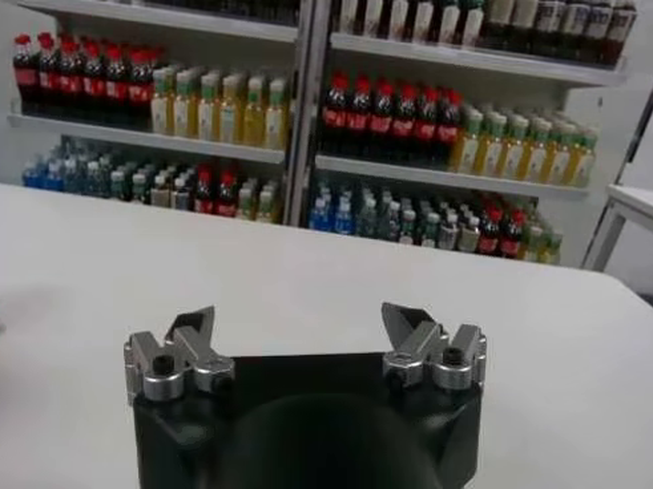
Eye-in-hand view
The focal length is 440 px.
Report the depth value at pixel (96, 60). Around 1326 mm.
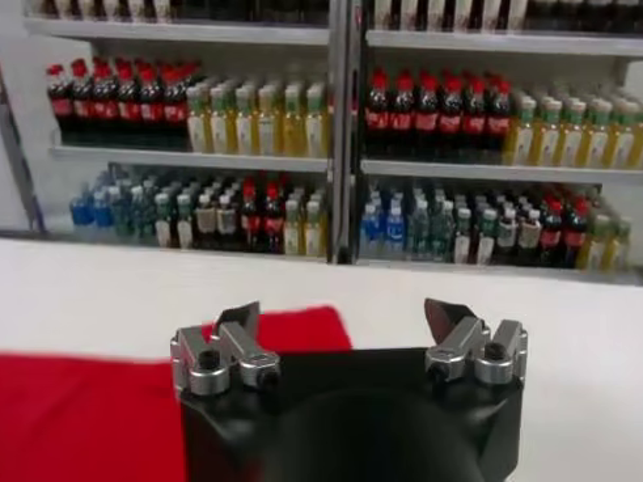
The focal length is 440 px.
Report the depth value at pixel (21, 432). Around 332 mm.
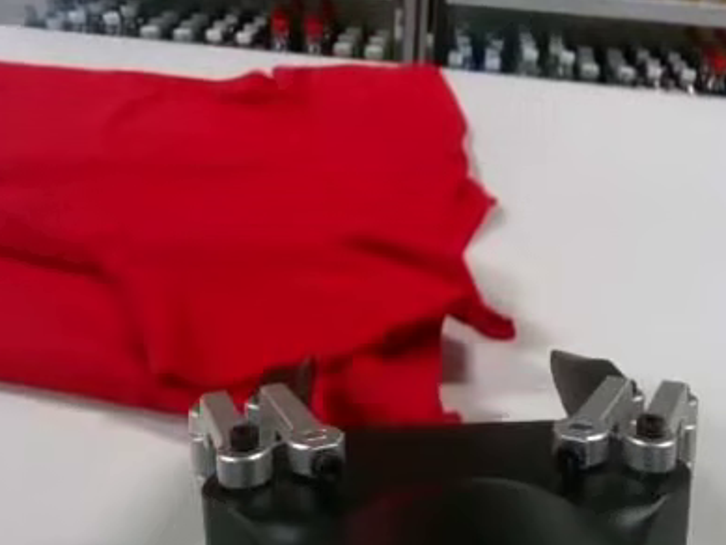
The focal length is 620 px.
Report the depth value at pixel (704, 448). Around 223 mm.
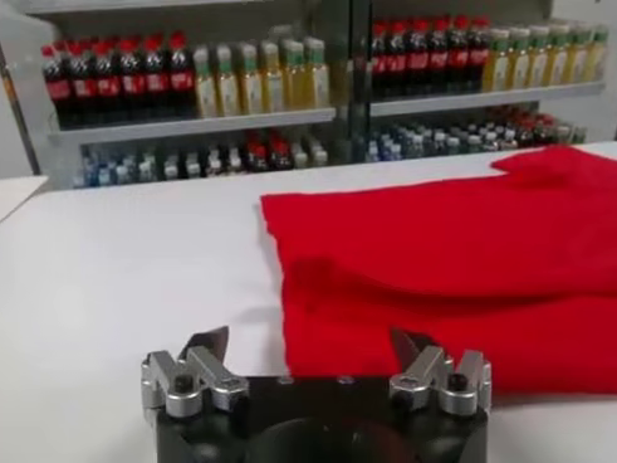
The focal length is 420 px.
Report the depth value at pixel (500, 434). Around 215 mm.
